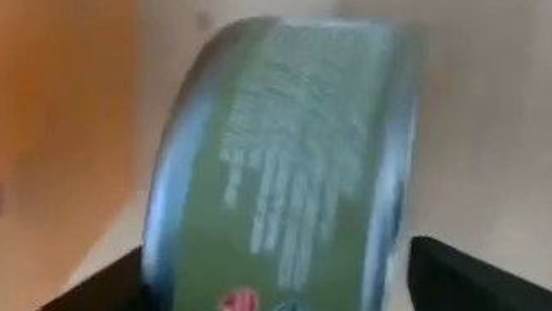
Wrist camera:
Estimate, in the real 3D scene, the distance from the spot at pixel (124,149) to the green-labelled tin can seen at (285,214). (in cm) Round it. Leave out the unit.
11

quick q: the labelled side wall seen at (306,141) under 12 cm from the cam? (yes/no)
yes

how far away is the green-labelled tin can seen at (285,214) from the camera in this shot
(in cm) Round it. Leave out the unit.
7

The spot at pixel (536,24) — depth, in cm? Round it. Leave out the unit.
14

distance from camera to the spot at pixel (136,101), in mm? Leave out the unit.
166

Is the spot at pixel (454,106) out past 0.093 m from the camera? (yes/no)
yes

